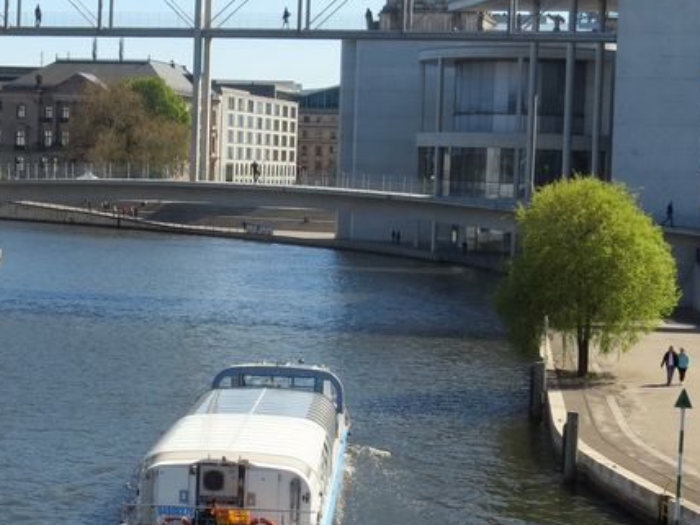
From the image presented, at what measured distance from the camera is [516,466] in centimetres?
3410

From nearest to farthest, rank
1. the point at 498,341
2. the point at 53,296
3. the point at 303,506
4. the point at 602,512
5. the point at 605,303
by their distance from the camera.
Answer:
the point at 303,506, the point at 602,512, the point at 605,303, the point at 498,341, the point at 53,296

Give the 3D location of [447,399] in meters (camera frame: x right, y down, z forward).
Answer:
(2.57, 3.64, 42.73)

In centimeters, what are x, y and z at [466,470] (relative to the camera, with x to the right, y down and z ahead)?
(243, 432, 3350)

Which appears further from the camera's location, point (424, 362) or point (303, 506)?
point (424, 362)

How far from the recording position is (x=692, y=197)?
220ft

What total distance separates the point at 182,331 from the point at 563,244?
54.2 feet

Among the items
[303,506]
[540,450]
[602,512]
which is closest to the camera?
[303,506]

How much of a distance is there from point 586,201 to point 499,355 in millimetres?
8078

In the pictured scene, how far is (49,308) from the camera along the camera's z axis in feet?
207

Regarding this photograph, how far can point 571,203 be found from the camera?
46.2m

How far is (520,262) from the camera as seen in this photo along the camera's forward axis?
4586 cm

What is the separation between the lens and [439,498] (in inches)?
1217

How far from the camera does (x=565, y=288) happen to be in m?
44.4

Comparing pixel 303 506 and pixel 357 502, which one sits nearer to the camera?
pixel 303 506

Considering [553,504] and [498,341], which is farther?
[498,341]

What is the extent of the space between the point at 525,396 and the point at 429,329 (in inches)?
621

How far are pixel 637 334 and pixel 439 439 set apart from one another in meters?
10.7

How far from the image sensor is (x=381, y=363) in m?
49.5

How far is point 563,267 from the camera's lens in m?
44.7

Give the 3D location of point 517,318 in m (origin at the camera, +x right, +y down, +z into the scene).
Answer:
(4.73, 1.58, 45.70)

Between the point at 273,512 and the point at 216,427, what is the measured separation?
3.01 metres

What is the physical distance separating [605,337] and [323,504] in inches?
805
